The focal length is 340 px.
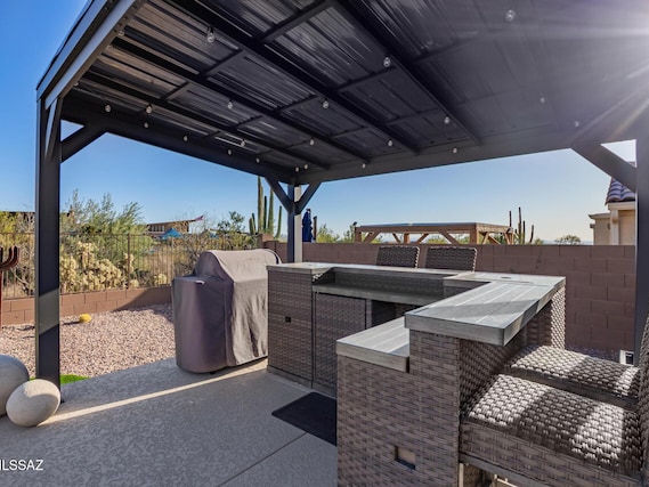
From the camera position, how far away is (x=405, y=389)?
1426mm

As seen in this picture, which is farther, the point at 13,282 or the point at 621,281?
the point at 13,282

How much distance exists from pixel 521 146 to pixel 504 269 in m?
1.97

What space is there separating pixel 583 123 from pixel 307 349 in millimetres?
3602

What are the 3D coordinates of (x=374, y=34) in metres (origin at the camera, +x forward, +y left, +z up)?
(2.30, -0.34, 1.42)

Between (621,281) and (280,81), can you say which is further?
(621,281)

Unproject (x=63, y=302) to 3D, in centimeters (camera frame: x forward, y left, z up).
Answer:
(579, 465, -106)

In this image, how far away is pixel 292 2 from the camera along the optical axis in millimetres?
2043

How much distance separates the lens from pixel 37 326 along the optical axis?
2.79 m

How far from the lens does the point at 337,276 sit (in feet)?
11.4

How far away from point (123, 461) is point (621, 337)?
5423 mm

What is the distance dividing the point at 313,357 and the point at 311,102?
248 cm

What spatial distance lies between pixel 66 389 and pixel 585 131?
5698 mm

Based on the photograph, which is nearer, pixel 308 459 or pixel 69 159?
pixel 308 459

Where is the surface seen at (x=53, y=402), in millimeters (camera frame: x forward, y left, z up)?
(2463, 2061, -1204)

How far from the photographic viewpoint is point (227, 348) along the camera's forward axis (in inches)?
136

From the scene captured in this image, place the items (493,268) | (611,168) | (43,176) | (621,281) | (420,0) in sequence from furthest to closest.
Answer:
(493,268) → (621,281) → (611,168) → (43,176) → (420,0)

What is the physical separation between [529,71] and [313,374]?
316 centimetres

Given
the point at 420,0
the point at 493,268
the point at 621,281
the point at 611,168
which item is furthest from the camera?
the point at 493,268

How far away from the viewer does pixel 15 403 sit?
2.37 metres

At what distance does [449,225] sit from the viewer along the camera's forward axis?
6477 mm

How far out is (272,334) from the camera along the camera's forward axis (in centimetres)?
349

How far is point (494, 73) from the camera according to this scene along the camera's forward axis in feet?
9.23
